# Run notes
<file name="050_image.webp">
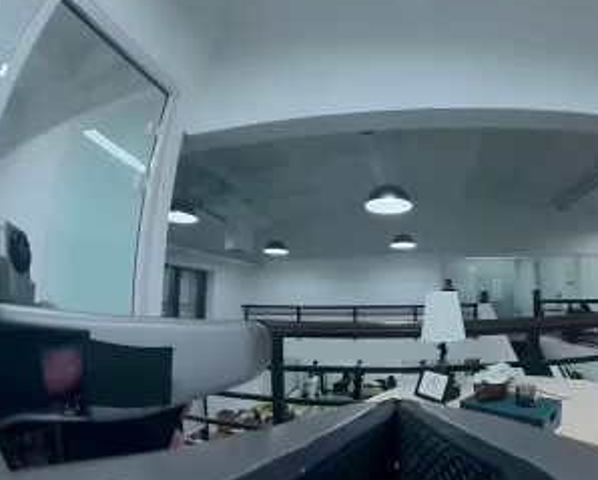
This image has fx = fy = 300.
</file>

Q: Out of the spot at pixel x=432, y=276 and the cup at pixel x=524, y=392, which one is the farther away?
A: spot at pixel x=432, y=276
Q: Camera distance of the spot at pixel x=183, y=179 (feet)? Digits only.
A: 16.3
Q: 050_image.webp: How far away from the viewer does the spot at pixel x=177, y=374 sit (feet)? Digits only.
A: 0.3
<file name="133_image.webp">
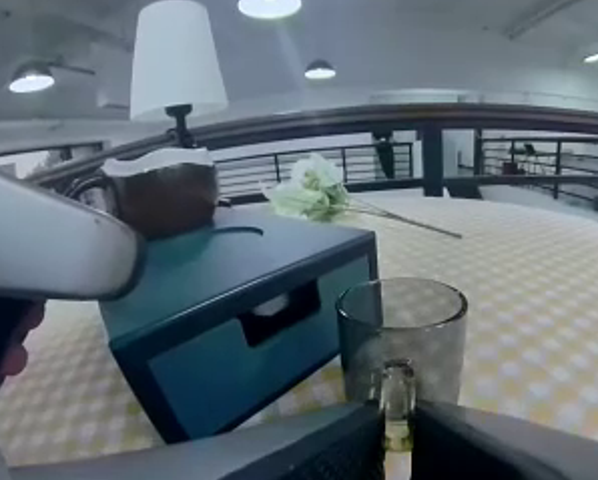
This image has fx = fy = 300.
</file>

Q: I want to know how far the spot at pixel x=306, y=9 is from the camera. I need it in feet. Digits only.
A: 13.0
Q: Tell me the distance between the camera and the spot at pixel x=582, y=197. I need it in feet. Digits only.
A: 7.9
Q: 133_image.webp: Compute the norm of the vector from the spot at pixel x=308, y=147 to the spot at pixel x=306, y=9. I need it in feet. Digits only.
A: 7.5
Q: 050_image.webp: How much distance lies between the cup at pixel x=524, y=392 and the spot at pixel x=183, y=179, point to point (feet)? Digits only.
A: 17.0
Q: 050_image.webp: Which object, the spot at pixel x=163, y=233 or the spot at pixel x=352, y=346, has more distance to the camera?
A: spot at pixel x=352, y=346
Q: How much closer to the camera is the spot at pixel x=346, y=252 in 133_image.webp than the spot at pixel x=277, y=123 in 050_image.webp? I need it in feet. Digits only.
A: 5.2
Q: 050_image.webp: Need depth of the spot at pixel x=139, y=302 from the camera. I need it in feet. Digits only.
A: 5.2
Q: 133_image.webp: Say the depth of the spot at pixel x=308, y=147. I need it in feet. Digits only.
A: 18.1
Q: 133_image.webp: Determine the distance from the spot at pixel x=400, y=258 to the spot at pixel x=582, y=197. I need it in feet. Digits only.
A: 12.3
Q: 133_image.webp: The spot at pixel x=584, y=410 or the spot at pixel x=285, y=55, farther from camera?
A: spot at pixel x=285, y=55
